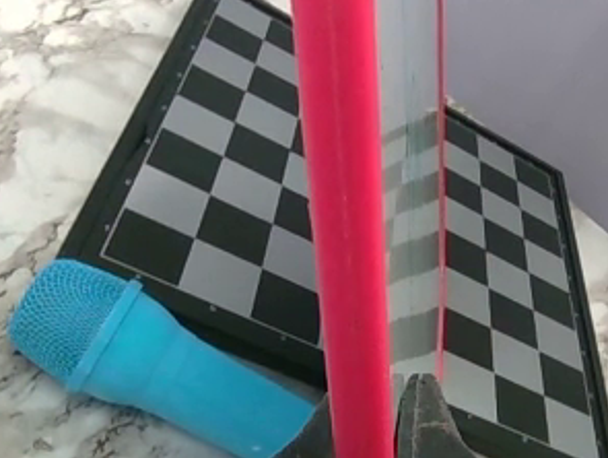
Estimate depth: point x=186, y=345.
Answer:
Somewhere near 33 cm.
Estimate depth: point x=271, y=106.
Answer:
Somewhere near 52 cm.
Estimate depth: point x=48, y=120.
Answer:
Somewhere near 45 cm.
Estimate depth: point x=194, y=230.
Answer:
Somewhere near 41 cm.
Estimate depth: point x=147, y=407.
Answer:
Somewhere near 33 cm.
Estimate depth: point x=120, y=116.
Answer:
Somewhere near 48 cm.
